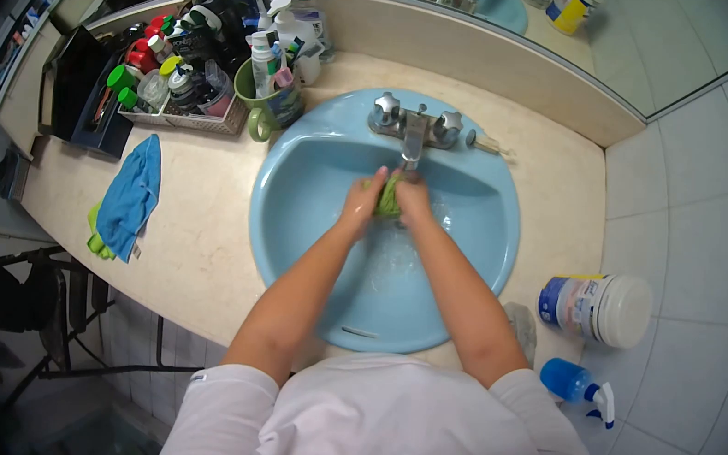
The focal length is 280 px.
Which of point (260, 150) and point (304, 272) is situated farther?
point (260, 150)

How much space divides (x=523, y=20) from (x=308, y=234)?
774 mm

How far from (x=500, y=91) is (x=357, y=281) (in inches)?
19.02

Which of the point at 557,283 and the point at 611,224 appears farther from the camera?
the point at 611,224

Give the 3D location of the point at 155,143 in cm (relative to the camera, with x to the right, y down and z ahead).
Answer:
(-45.0, -17.4, 46.5)

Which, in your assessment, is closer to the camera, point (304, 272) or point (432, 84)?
point (304, 272)

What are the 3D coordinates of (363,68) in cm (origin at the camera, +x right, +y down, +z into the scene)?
(-0.6, -30.8, 49.0)

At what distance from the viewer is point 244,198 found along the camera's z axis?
1.529 feet

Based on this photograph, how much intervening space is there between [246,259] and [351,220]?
19.3cm

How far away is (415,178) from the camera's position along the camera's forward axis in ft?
1.44

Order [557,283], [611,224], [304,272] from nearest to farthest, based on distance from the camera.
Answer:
[304,272]
[557,283]
[611,224]

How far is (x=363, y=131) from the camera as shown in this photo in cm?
45.1

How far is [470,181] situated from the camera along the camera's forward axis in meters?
0.47

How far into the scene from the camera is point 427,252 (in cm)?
39.4

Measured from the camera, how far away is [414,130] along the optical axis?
0.40 metres

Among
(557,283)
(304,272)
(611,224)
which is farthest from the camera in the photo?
(611,224)

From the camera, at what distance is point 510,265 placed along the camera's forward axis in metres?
0.44

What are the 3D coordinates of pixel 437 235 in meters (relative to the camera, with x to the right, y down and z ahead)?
(0.104, 0.011, 0.394)

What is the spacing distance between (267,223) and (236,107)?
0.22 metres

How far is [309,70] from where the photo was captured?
45.6 centimetres

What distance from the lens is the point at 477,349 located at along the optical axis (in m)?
0.30

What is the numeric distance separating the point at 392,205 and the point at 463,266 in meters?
0.16

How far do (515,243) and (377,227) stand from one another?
26.7 centimetres
